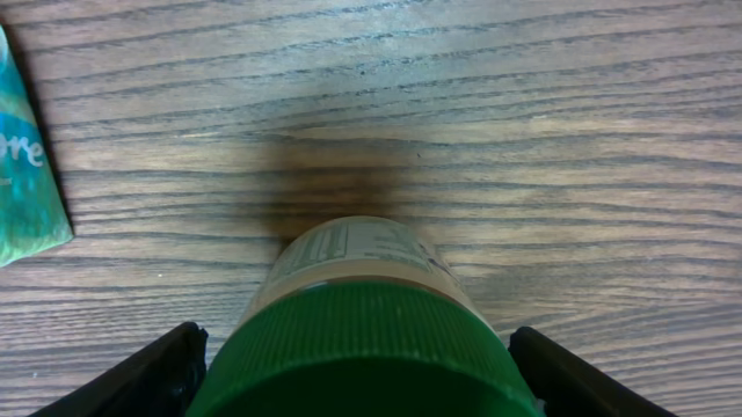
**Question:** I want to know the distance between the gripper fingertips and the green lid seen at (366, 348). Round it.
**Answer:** 4cm

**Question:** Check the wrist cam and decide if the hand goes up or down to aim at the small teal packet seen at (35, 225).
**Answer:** up

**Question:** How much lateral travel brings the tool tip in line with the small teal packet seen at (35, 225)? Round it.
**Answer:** 10cm left

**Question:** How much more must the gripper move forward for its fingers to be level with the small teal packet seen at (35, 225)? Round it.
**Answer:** 3cm

